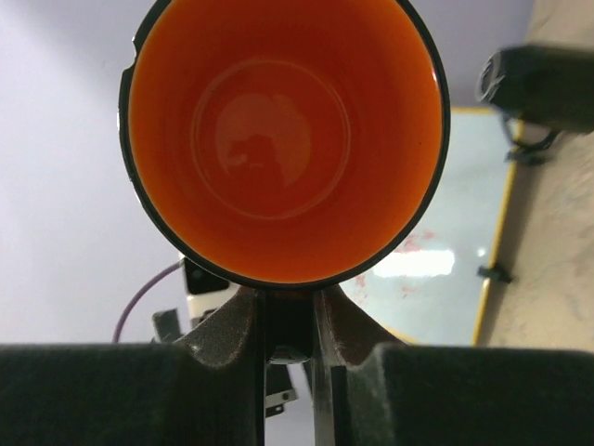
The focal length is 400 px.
I'm trying to tell which is farther from the camera, pixel <584, 256> or pixel <359, 300>.
Answer: Pixel <359, 300>
Depth ordering question: pixel <158, 137> in front of pixel <172, 321> relative to the camera? Yes or no?
Answer: Yes
For this image, is pixel <110, 181> less than 200 cm away from the camera? Yes or no?
Answer: Yes
